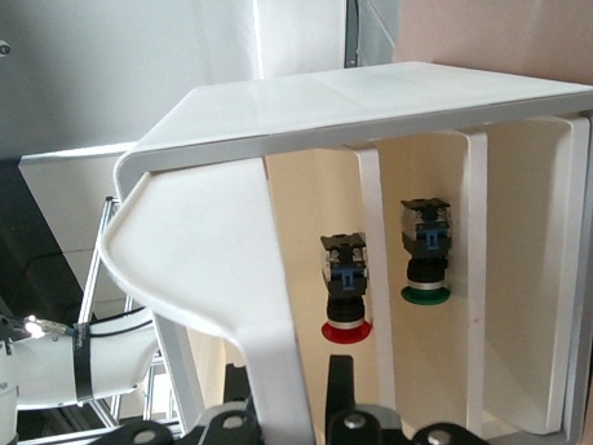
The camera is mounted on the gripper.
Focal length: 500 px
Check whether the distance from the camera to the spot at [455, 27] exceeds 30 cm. yes
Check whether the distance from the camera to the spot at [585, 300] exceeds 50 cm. no
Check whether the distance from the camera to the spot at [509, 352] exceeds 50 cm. no
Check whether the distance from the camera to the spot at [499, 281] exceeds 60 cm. no
